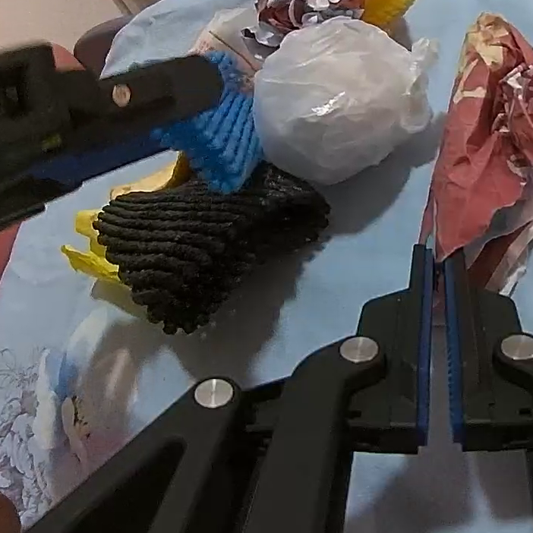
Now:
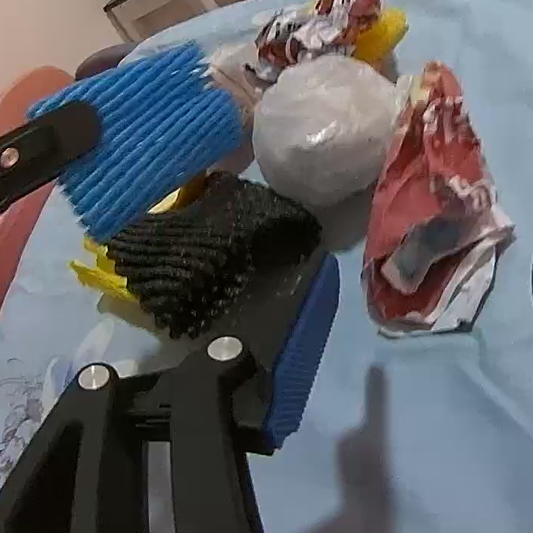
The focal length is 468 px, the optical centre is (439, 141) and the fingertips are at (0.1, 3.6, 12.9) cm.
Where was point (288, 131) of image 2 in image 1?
[292, 102]
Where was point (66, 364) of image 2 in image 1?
[59, 356]
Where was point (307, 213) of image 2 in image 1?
[315, 193]
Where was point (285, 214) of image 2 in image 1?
[289, 194]
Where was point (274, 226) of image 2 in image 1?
[278, 208]
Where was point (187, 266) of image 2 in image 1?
[182, 252]
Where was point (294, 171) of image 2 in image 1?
[298, 145]
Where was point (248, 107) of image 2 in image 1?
[248, 76]
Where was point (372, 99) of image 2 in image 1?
[384, 66]
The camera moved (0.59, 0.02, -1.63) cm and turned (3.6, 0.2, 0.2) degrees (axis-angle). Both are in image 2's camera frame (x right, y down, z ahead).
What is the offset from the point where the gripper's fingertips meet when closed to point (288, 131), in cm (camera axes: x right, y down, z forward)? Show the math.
Same point in image 1: (292, 102)
Lens distortion: small
Without the rotation = (292, 102) rotated by (-3.6, -0.2, -0.2) degrees = (291, 132)
Parallax in x = 291 - 288 = 3 px, too small to triangulate
Depth by eye ~ 16.7 cm
Right of the camera ~ -5.6 cm
Down from the camera ~ -0.4 cm
From the fingertips = (right, down, depth) - fingertips = (-5.6, -0.4, 16.7) - (0.1, 3.6, 12.9) = (-5.7, -4.0, 3.8) cm
Would the fingertips close on that exact spot? no
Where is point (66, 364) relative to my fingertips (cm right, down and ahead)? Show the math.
Same point in image 1: (59, 356)
Lens distortion: too large to triangulate
Depth by eye ~ 17.6 cm
Right of the camera ~ -20.8 cm
Down from the camera ~ 12.5 cm
From the fingertips = (right, down, depth) - fingertips = (-20.8, 12.5, 17.6) - (0.1, 3.6, 12.9) = (-20.9, 8.9, 4.7) cm
Would the fingertips close on that exact spot? no
